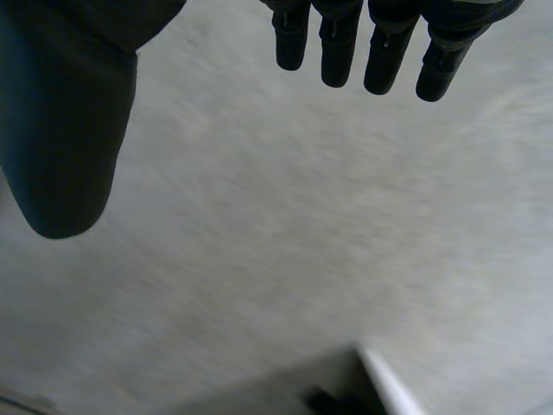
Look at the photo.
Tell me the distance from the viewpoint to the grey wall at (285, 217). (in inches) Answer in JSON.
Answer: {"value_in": 30.0}
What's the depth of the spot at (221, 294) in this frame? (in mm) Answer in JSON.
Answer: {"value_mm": 836}
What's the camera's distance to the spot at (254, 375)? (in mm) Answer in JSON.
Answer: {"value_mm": 1009}
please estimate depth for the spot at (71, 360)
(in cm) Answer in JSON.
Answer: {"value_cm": 85.3}
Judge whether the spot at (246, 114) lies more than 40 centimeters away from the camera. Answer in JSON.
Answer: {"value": true}
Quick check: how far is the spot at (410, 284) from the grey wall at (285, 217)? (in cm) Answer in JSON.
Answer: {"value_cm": 44.1}
